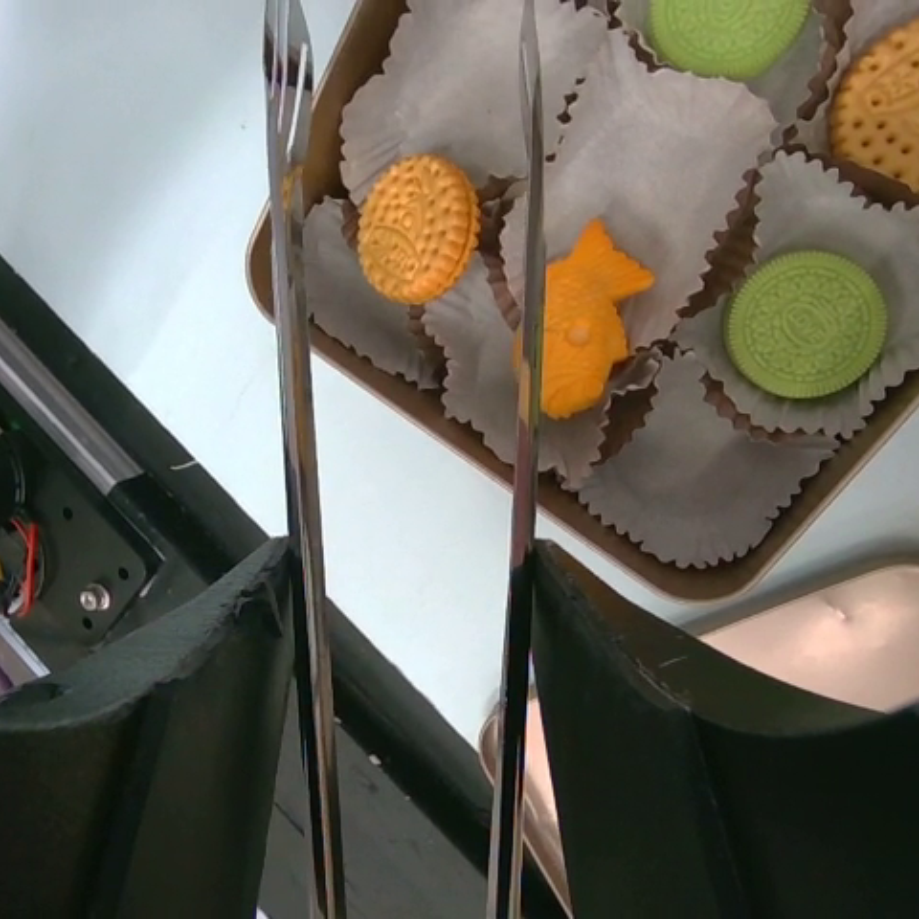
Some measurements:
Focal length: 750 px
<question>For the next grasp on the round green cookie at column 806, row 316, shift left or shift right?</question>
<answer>For the round green cookie at column 806, row 316, it's right.</answer>
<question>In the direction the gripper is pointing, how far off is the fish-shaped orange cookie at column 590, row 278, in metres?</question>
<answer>0.113 metres along the approach axis.</answer>
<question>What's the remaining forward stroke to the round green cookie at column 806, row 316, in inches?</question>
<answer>That'd be 3.7 inches.</answer>
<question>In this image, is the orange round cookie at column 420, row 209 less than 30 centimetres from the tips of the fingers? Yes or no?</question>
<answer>Yes.</answer>
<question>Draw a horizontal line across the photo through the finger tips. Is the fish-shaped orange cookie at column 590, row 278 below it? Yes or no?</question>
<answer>No.</answer>
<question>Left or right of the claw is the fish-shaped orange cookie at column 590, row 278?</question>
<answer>Pretty sure it's right.</answer>
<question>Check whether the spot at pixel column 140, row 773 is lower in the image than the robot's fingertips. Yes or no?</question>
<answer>Yes.</answer>
